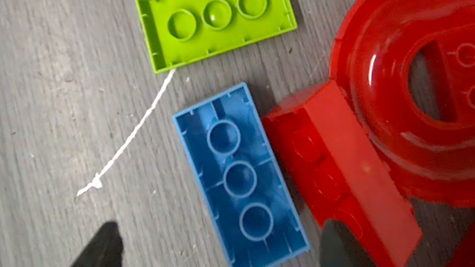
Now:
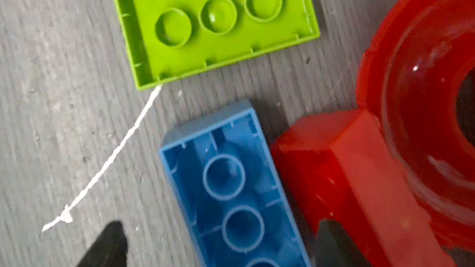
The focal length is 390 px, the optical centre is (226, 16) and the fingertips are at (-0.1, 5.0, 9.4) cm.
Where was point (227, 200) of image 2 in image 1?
[227, 157]
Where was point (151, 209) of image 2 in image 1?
[165, 175]
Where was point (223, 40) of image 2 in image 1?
[222, 33]
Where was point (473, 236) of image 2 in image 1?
[428, 187]
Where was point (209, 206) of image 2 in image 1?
[213, 165]
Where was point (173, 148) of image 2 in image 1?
[183, 114]
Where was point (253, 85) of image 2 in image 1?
[247, 71]
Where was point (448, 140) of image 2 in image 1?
[402, 107]
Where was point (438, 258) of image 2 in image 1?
[396, 198]
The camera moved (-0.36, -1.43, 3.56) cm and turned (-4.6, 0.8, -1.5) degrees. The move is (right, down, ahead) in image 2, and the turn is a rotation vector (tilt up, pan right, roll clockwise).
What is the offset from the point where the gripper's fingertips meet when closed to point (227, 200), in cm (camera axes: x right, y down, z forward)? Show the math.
Match in image 1: (227, 157)
Lens distortion: small
Without the rotation = (227, 157) rotated by (4.6, -0.8, 1.5) degrees = (218, 122)
Disparity in y = 122 - 200 = -78 px
Pixels from centre = 122 - 16 = 106 px
Depth = (focal length × move down - pixels from centre × move ahead) / disparity = (390 × (-1.43) - 106 × 3.56) / (-78) = (-557.7 - 377.36) / (-78) = -935.06 / (-78) = 12.0 cm
Right of the camera ≈ 0.0 cm
Down from the camera ≈ 5.3 cm
Offset = (right, down, depth) - fingertips = (0.0, 5.3, 12.0) - (-0.1, 5.0, 9.4) = (0.1, 0.3, 2.6) cm
Between the fingers? no
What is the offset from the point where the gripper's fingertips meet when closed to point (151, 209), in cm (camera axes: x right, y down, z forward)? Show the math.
Match in image 1: (165, 175)
Lens distortion: small
Without the rotation = (165, 175) rotated by (4.6, -0.8, 1.5) degrees = (158, 138)
Disparity in y = 138 - 209 = -71 px
Pixels from centre = 138 - 16 = 122 px
Depth = (focal length × move down - pixels from centre × move ahead) / disparity = (390 × (-1.43) - 122 × 3.56) / (-71) = (-557.7 - 434.32) / (-71) = -992.02 / (-71) = 14.0 cm
Right of the camera ≈ -2.7 cm
Down from the camera ≈ 6.5 cm
Offset = (right, down, depth) - fingertips = (-2.7, 6.5, 14.0) - (-0.1, 5.0, 9.4) = (-2.6, 1.5, 4.6) cm
Between the fingers? no
